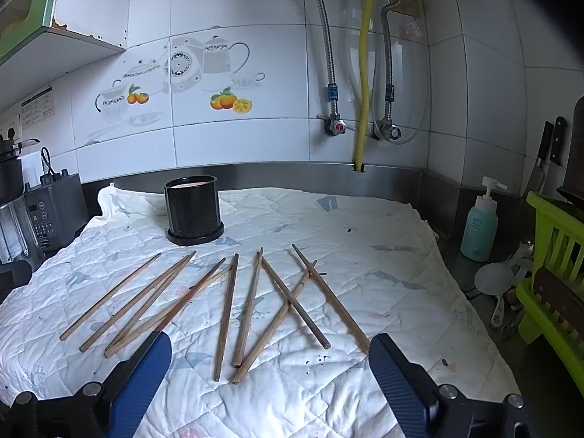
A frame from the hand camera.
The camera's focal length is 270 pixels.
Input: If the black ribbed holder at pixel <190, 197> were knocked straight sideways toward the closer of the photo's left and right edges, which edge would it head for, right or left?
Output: Left.
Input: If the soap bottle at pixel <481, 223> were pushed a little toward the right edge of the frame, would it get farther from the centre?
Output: Yes.
